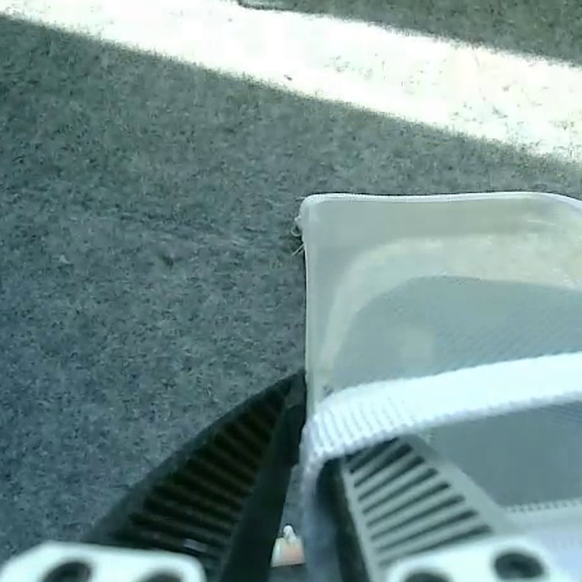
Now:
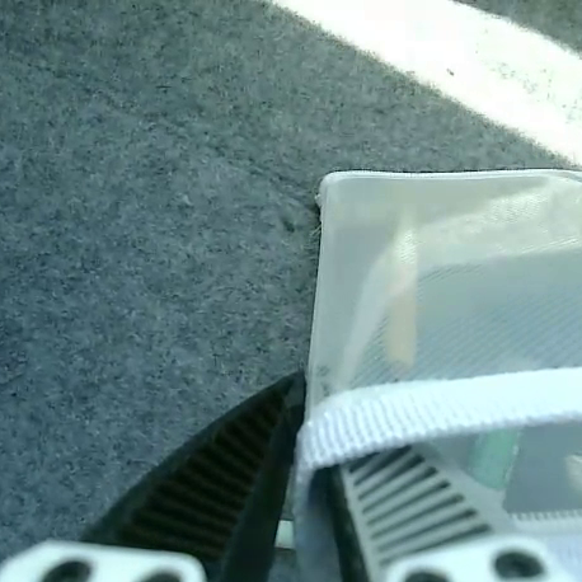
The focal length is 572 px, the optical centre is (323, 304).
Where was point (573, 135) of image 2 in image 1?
[416, 108]
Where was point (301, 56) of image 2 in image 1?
[144, 97]
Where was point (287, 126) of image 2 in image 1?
[145, 166]
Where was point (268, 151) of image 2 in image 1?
[134, 193]
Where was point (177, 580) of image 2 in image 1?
on the gripper
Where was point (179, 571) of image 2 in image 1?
on the gripper
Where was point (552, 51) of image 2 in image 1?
[378, 35]
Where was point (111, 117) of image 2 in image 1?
out of view
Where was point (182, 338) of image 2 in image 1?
[89, 393]
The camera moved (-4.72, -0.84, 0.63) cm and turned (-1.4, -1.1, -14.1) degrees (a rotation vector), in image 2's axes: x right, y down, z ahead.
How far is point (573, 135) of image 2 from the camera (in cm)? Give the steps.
In image 1: (416, 108)
Lens distortion: small
Corrected for the turn = (416, 108) rotated by (1.4, 1.1, 14.1) degrees = (475, 122)
Shift in x = 475 − 573 = -98 px
Pixels from centre = 475 − 323 = 152 px
Depth = (focal length × move right − pixels from centre × move ahead) / shift = (572 × (-4.72) − 152 × 0.63) / (-98) = (-2699.84 − 95.76) / (-98) = -2795.6 / (-98) = 28.5 cm
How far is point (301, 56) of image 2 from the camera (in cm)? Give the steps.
In image 1: (144, 97)
Lens distortion: small
Corrected for the turn = (144, 97) rotated by (1.4, 1.1, 14.1) degrees = (212, 46)
Shift in x = 212 − 301 = -89 px
Pixels from centre = 212 − 323 = -111 px
Depth = (focal length × move right − pixels from centre × move ahead) / shift = (572 × (-4.72) − (-111) × 0.63) / (-89) = (-2699.84 − (-69.93)) / (-89) = -2629.91 / (-89) = 29.5 cm
